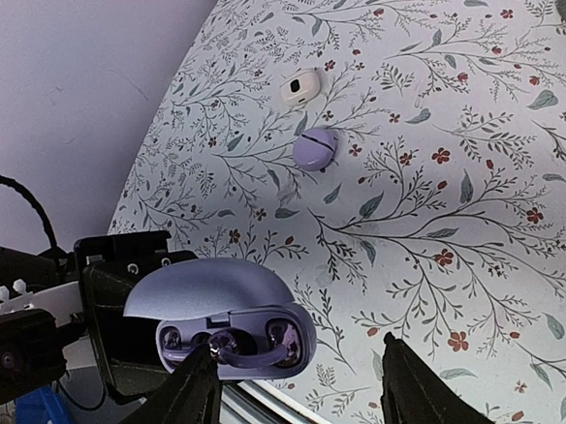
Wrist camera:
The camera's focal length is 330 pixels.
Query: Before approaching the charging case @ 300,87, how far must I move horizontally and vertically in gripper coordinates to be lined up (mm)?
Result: right: 7, up: 34
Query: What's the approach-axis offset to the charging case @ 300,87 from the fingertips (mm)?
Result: 344
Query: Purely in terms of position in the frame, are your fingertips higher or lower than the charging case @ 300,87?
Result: lower
